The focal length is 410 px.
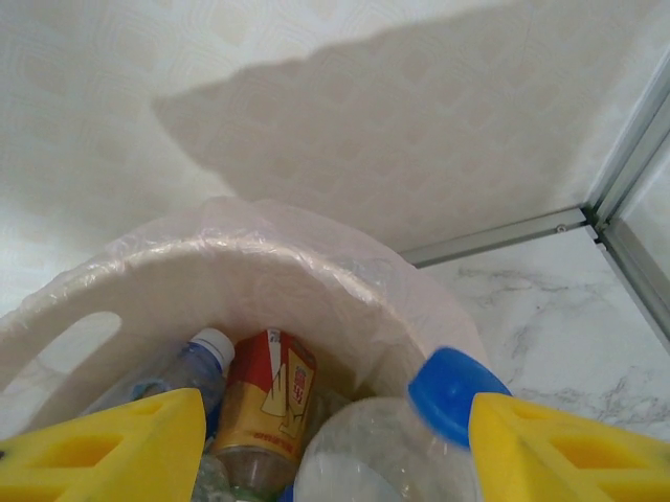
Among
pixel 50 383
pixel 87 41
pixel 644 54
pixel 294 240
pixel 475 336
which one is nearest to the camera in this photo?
pixel 475 336

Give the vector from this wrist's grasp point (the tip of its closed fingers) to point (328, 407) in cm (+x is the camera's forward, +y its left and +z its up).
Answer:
(21.9, 0.6, -8.0)

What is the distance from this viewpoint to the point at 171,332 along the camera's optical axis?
0.927 feet

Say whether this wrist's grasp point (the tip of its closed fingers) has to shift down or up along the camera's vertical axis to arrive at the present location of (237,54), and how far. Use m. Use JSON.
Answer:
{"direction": "up", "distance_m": 0.177}

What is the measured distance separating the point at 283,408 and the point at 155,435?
0.207m

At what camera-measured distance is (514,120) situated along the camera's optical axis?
0.397 m

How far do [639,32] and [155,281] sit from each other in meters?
0.428

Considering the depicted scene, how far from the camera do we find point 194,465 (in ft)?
0.289

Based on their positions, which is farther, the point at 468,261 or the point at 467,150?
the point at 468,261

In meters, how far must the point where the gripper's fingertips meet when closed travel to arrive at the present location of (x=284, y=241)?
0.129

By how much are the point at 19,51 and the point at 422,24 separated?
0.884 feet

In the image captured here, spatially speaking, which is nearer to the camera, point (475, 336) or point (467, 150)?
point (475, 336)

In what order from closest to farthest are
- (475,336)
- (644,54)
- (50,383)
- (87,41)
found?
(475,336)
(50,383)
(87,41)
(644,54)

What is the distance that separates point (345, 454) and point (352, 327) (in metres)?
0.069

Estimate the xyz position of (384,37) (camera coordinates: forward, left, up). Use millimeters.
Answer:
(301, -37, 160)

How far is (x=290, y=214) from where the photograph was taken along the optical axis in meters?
0.233

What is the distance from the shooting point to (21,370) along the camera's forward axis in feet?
0.732

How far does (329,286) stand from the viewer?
0.692 ft

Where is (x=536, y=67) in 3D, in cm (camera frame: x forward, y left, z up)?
(35.2, -17.4, 16.1)

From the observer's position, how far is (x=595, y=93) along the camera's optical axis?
389 millimetres

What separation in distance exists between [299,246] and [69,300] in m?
0.132

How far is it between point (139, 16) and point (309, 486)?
0.971 ft

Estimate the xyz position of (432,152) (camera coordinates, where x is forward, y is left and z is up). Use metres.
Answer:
(0.412, -0.098, 0.102)

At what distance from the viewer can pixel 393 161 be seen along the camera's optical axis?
1.346ft

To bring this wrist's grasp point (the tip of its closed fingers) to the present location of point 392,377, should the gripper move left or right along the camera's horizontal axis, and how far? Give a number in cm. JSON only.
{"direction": "right", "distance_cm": 3.3}

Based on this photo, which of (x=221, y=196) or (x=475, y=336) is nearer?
(x=475, y=336)

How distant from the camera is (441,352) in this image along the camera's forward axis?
17.0cm
